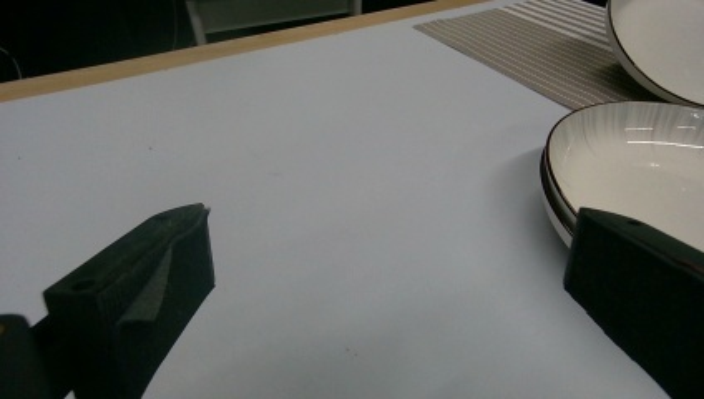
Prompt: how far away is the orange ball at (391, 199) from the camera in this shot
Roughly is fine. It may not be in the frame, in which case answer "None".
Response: None

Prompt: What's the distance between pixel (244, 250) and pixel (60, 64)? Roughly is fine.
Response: Just about 1632 millimetres.

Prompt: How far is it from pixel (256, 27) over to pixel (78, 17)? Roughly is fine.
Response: Close to 646 millimetres.

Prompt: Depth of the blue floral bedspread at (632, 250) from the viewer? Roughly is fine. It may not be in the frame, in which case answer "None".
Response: None

